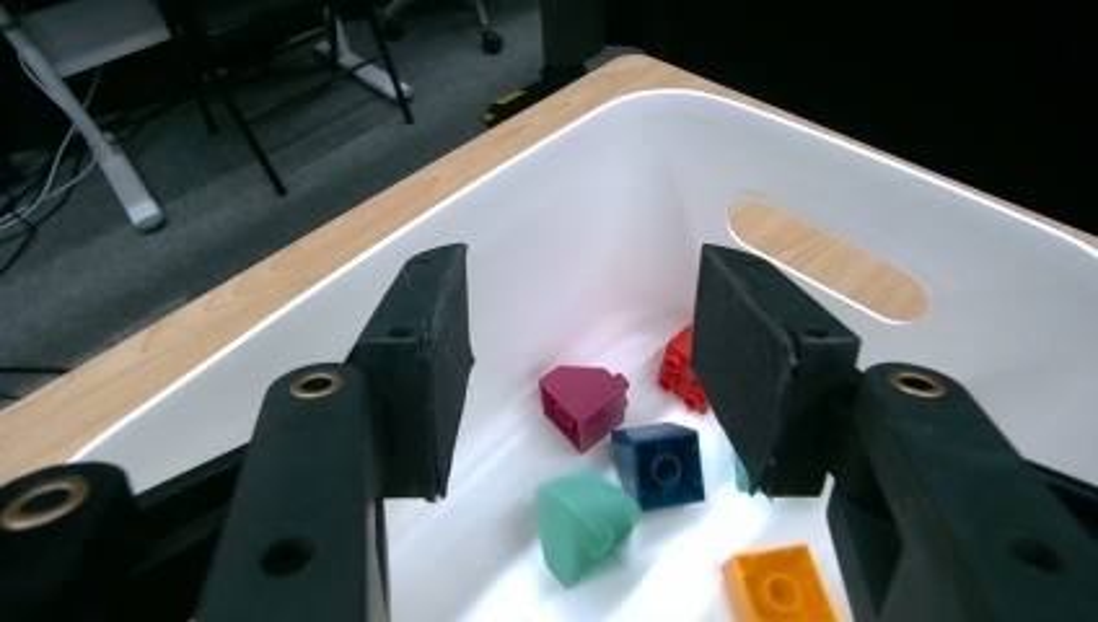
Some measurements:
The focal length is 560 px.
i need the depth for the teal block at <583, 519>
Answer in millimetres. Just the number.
221
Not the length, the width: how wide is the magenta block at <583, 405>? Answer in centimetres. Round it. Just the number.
4
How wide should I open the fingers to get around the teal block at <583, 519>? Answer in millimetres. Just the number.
42
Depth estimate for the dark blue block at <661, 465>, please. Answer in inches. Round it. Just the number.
10
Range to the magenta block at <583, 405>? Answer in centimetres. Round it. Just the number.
26
